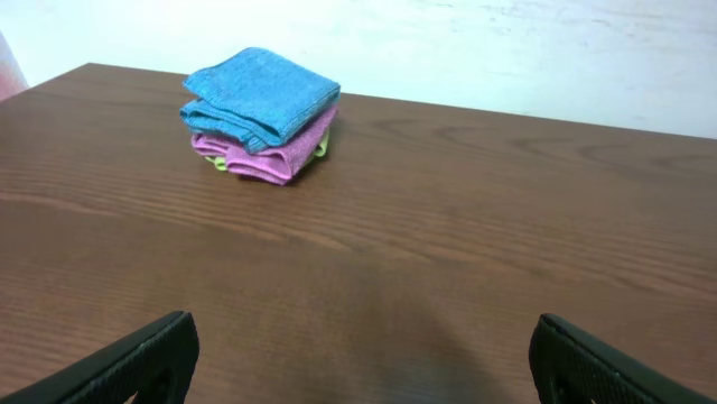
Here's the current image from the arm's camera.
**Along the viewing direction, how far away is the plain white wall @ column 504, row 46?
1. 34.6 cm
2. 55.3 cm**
2.

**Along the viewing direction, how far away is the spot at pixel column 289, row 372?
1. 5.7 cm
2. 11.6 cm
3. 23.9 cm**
3.

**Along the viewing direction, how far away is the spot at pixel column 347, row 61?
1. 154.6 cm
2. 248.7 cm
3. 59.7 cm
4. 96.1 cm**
3.

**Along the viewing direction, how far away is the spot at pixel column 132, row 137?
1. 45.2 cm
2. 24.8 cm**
1.

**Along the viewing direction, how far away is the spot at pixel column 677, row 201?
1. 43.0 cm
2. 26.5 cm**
1.

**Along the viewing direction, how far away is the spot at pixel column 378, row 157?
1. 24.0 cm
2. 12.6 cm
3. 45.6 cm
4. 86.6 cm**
3.

